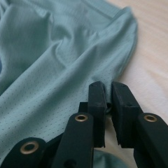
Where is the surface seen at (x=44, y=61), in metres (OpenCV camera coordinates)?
(-0.035, -0.019, 0.136)

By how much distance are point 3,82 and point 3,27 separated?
0.060 metres

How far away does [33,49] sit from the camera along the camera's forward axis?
158 mm

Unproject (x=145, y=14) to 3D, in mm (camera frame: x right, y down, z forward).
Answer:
(71, -80, 169)

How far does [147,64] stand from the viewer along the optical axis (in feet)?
0.456

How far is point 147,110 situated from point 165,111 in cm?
1.4

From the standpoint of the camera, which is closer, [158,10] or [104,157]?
[104,157]

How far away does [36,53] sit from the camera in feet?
0.517

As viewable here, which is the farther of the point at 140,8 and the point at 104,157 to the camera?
the point at 140,8

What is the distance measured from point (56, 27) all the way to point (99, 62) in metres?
0.071

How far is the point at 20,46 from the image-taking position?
15.3 cm

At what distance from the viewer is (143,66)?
0.457 feet

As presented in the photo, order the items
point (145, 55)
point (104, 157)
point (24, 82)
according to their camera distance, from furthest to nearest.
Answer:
point (145, 55) → point (24, 82) → point (104, 157)

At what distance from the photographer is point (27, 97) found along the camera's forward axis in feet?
0.370

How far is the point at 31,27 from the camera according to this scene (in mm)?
166

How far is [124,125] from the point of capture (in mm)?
73

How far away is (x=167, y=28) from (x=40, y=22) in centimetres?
13.7
